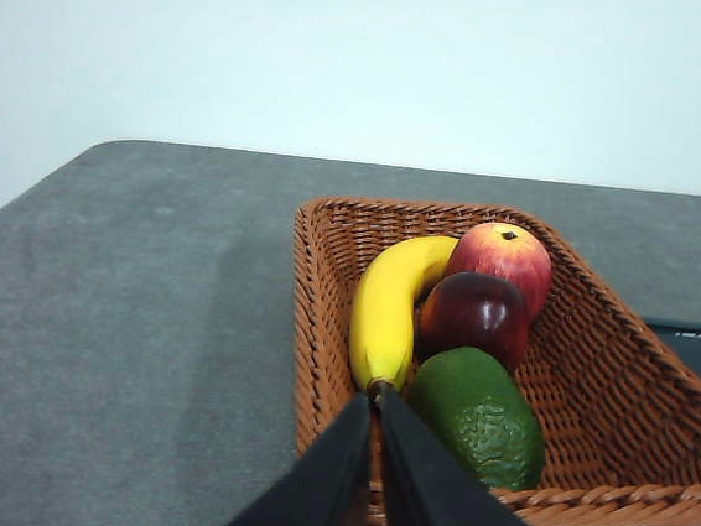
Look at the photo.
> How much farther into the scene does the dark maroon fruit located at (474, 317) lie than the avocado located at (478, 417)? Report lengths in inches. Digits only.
3.0
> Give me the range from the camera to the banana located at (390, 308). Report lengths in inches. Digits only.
12.8
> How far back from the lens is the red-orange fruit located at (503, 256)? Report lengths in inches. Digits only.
13.8
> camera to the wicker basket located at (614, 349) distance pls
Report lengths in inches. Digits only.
12.3
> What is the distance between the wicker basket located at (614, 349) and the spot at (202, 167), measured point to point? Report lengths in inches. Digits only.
19.7
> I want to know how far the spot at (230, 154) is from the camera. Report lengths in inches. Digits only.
28.2
